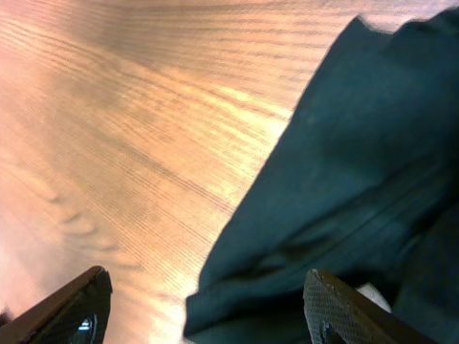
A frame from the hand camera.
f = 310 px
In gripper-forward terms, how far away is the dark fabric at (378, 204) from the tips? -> around 7.2 cm
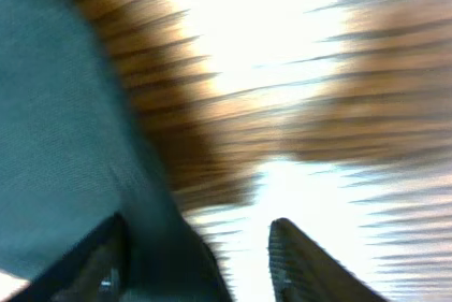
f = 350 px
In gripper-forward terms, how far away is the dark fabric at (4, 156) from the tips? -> around 4.2 cm
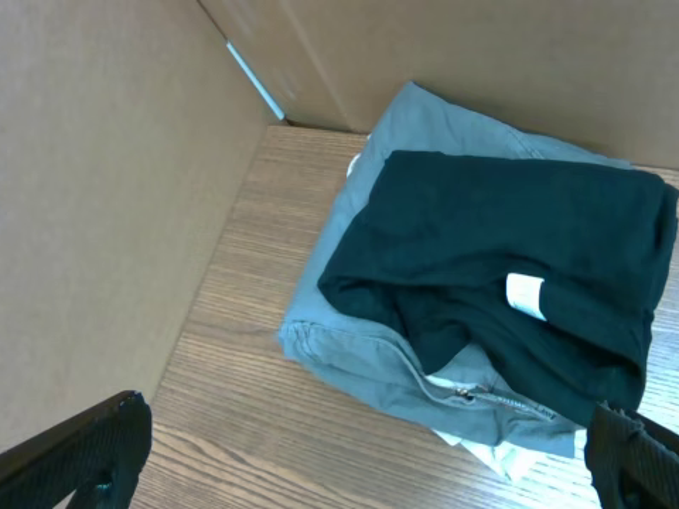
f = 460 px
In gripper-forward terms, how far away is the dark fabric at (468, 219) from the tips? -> around 26.0 cm
